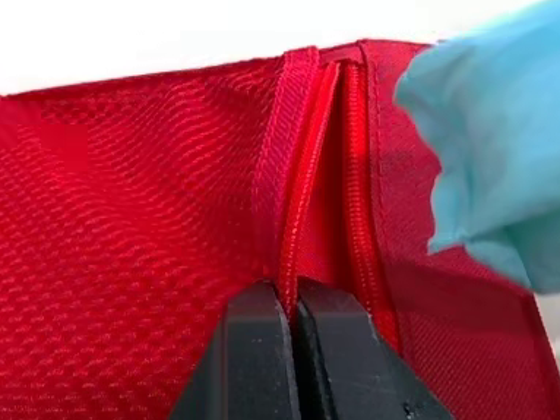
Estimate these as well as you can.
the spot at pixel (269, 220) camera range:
110 millimetres
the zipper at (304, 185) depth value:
112 millimetres
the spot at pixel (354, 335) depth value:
72 millimetres
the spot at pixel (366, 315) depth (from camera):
75 millimetres
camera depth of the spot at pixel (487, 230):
94 millimetres
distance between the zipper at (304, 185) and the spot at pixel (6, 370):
68 millimetres
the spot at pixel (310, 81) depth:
131 millimetres
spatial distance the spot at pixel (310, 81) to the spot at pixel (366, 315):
70 millimetres
